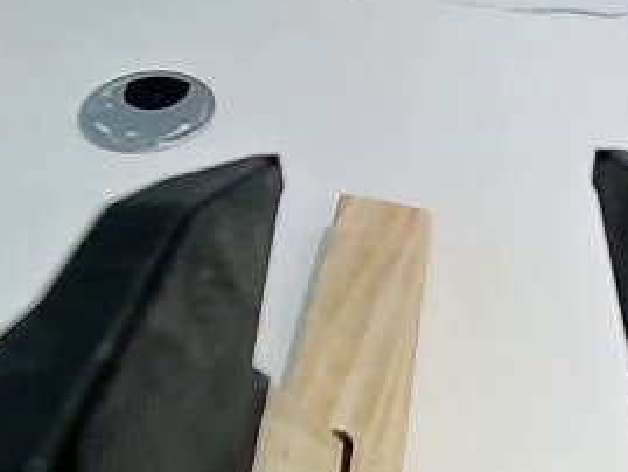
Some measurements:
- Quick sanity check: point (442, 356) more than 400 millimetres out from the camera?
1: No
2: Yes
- 1
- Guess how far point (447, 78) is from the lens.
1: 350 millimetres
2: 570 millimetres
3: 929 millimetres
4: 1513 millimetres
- 1
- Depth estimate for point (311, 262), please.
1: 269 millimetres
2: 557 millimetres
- 1
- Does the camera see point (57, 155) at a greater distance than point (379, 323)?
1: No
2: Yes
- 2
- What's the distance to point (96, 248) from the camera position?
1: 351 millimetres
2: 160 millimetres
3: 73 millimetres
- 3
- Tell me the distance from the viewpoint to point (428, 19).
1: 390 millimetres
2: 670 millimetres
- 1
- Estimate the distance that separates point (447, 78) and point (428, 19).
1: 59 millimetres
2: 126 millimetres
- 1
